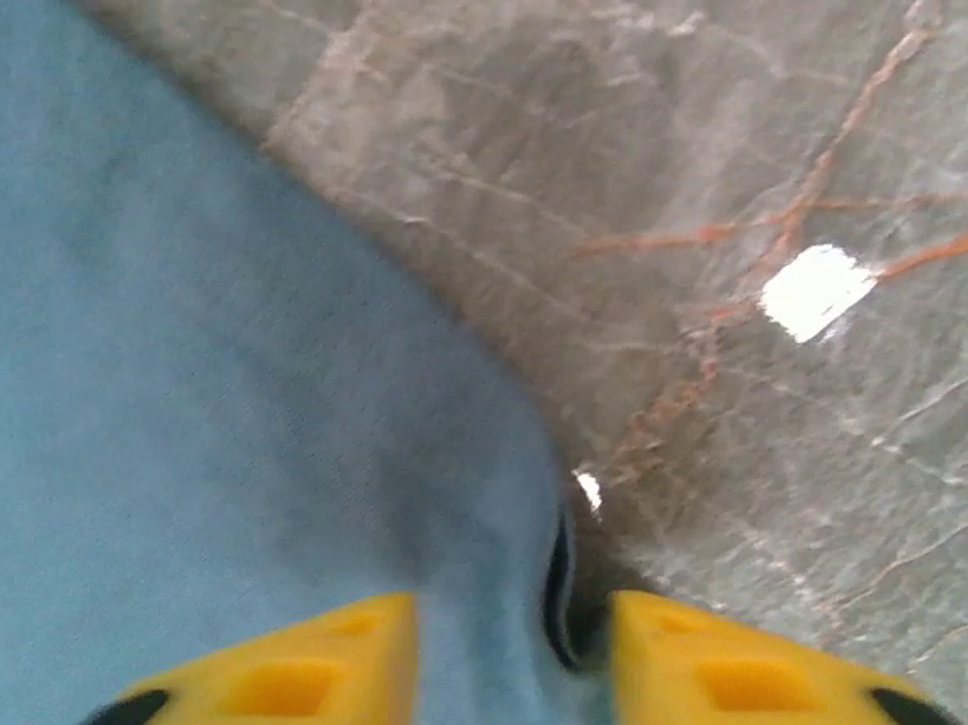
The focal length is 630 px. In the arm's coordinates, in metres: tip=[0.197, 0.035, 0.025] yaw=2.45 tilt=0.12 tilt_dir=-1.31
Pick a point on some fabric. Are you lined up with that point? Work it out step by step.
Fabric: pixel (251, 437)
Where the gripper would land: (522, 579)
Offset right in the picture ≈ -0.042 m
Offset up in the picture ≈ 0.024 m
Picture right, in the arm's axes = (cos(yaw), sin(yaw)) = (cos(2.45), sin(2.45)) = (-0.770, 0.638)
Picture up, in the arm's axes = (-sin(yaw), cos(yaw)) = (-0.638, -0.770)
Move = offset right × picture right + offset up × picture up = -0.042 × (-0.770, 0.638) + 0.024 × (-0.638, -0.770) = (0.017, -0.045) m
New position = tip + move = (0.197, 0.035) + (0.017, -0.045) = (0.214, -0.010) m
Length of the move = √(0.017² + (-0.045)²) = 0.048 m
Lined up (within 0.02 m)? 0.048 ≥ 0.02, so no
